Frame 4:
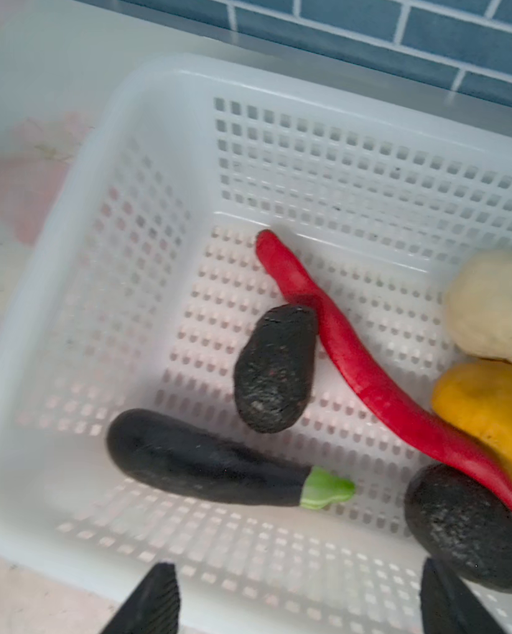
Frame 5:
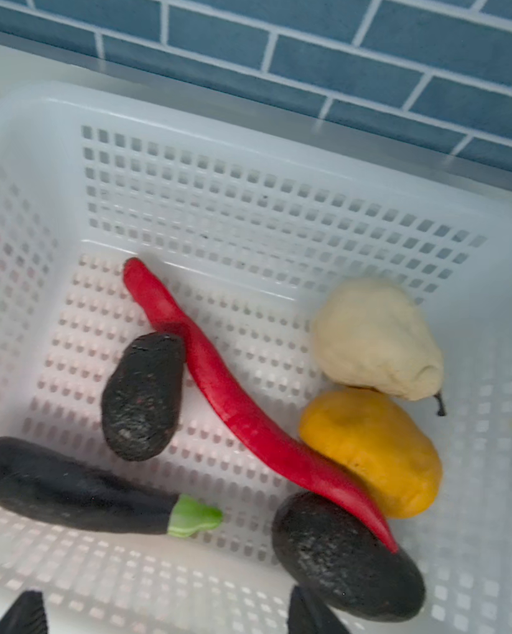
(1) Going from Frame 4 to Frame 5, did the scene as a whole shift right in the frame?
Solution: no
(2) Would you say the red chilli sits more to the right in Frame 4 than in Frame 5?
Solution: yes
